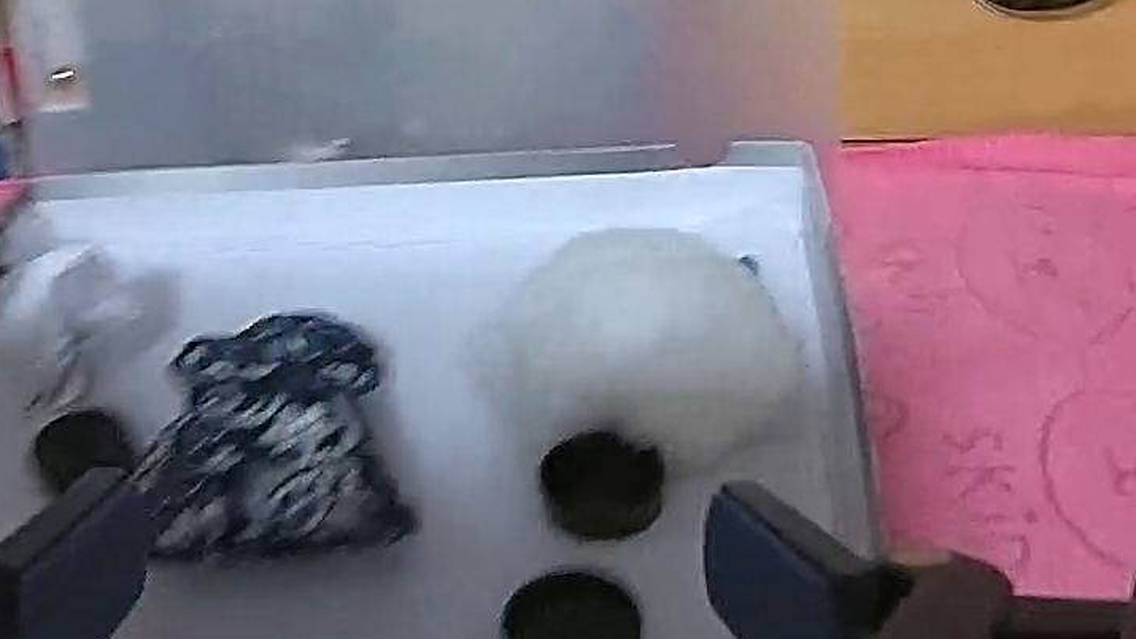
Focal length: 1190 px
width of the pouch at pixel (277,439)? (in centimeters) approx. 5.9 centimeters
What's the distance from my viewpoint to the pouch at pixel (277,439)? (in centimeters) approx. 29.9 centimeters
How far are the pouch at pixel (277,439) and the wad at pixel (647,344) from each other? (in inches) approx. 4.0 inches
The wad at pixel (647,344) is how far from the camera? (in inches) approx. 12.3 inches
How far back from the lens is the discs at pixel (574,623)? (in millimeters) approx. 269 millimeters
